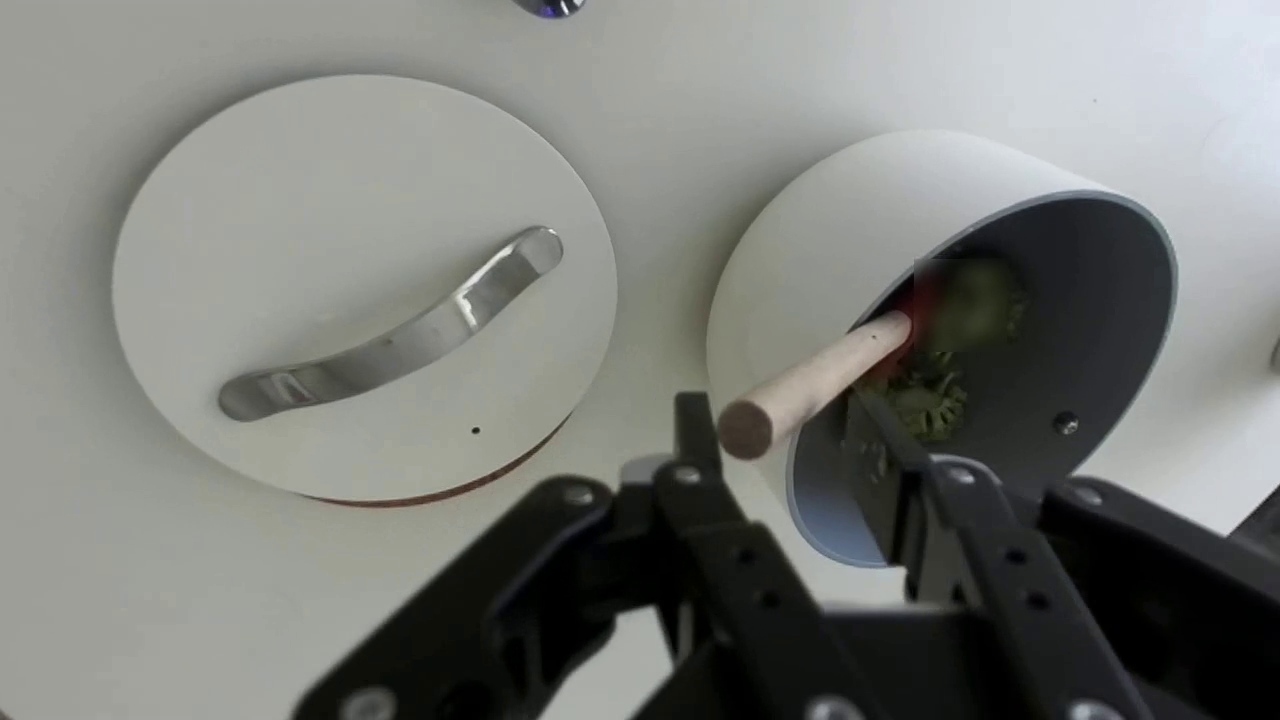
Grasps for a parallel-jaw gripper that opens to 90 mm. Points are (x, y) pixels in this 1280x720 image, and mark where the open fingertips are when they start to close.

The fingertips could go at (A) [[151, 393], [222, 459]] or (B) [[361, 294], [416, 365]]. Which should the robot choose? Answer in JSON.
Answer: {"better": "B", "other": "misses"}

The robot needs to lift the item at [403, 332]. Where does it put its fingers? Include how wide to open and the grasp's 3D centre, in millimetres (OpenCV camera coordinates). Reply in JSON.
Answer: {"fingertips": [[343, 276], [421, 384]], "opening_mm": 63, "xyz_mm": [-113, -12, 320]}

